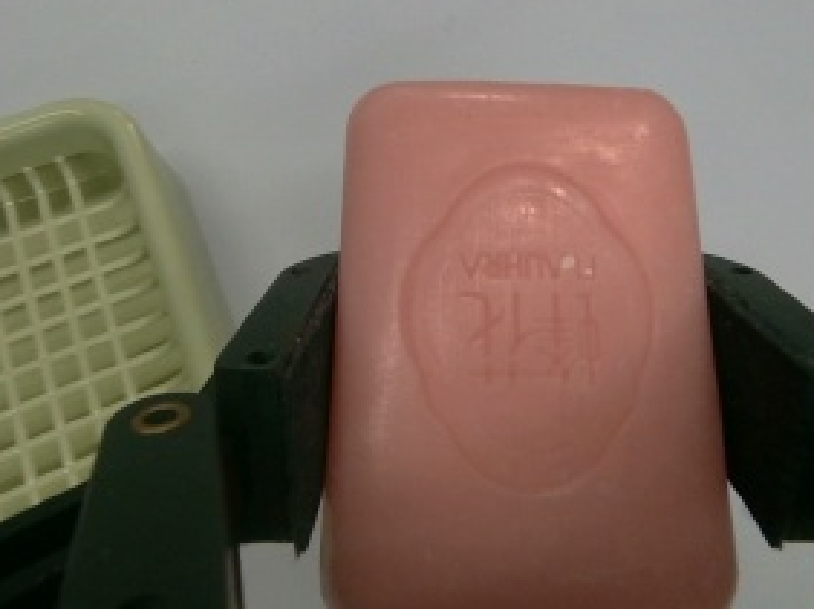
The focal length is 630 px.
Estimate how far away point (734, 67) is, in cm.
22.9
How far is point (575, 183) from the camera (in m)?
0.084
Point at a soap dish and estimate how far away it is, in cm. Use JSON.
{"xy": [27, 298], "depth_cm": 16.5}
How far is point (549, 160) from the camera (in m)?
0.085
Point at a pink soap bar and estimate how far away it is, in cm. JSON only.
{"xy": [529, 486], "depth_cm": 7.5}
